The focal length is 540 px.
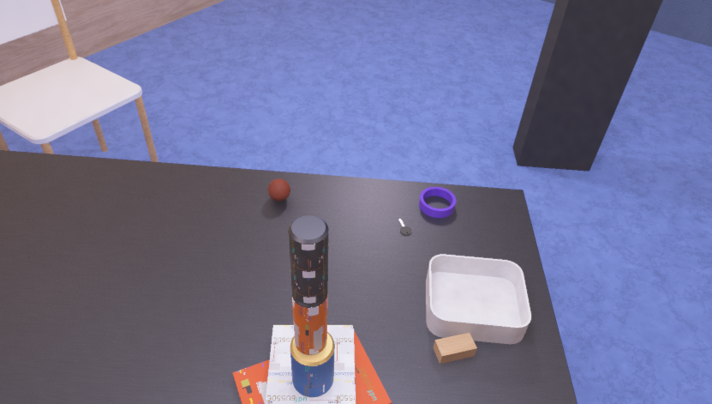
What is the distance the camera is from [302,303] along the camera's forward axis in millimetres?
782

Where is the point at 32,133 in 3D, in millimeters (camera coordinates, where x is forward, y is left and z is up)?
(1790, 1078, 228)

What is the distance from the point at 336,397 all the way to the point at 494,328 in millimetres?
340

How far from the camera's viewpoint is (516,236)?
130.8 cm

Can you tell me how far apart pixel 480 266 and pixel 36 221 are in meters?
1.041

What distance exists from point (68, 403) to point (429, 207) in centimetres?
86.5

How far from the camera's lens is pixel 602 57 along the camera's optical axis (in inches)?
84.29

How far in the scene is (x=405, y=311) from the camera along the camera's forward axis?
1.127m

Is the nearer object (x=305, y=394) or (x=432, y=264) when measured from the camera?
(x=305, y=394)

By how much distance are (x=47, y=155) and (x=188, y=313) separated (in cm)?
70.7

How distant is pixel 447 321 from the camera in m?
1.045

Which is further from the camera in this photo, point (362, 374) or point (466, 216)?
point (466, 216)

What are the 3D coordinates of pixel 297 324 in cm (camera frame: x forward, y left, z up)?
(82.1, 8.9, -18.8)

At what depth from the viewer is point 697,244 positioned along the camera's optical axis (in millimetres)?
2195

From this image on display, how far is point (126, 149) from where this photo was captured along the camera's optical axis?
2.494 m

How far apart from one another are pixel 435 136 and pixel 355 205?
55.73 inches

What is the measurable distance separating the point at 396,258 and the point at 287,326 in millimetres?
320

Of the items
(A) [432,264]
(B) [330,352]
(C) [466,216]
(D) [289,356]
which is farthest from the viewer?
(C) [466,216]

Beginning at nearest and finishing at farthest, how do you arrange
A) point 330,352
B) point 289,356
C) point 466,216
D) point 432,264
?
point 330,352
point 289,356
point 432,264
point 466,216

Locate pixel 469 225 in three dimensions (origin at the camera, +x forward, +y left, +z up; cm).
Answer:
(133.0, -28.1, -5.8)

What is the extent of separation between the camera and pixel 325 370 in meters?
0.884

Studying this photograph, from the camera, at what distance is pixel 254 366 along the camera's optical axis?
100.5cm

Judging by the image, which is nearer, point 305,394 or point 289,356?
point 305,394
